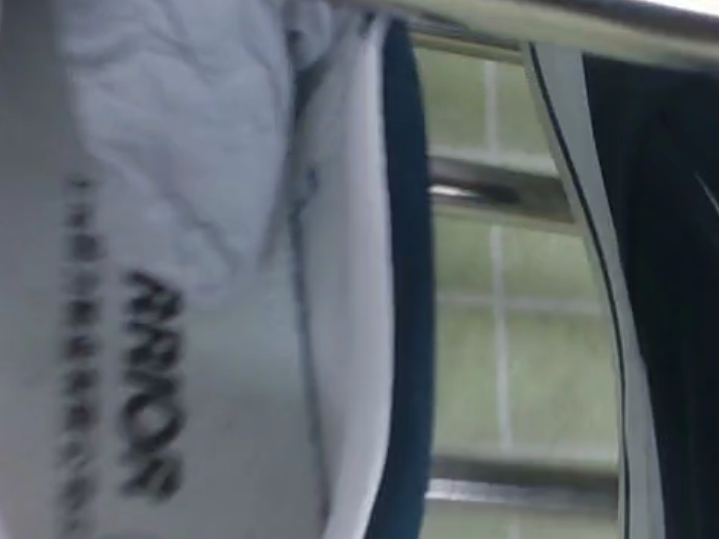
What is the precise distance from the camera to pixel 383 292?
6.98 inches

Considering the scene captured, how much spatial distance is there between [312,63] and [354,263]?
48 millimetres

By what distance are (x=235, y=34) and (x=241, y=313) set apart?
45 millimetres

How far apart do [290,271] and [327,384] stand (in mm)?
21

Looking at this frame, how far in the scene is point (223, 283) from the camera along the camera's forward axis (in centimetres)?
21.3

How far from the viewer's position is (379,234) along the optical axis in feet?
0.599

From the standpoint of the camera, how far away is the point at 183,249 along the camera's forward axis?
214 millimetres

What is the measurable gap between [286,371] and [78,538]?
0.127 feet

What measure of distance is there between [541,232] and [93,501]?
0.570 ft

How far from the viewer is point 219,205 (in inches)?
8.55

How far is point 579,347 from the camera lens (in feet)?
1.093

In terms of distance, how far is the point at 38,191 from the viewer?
20.7 centimetres

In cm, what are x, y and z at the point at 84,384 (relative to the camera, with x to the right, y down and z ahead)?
(-4.0, 1.7, 20.2)

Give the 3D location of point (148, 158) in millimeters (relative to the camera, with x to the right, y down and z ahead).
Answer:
(-32, -17, 216)

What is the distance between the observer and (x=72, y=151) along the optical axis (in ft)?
0.696

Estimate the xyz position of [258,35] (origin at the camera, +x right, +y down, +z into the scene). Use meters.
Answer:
(-0.016, -0.037, 0.223)

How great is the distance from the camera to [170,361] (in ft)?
0.680
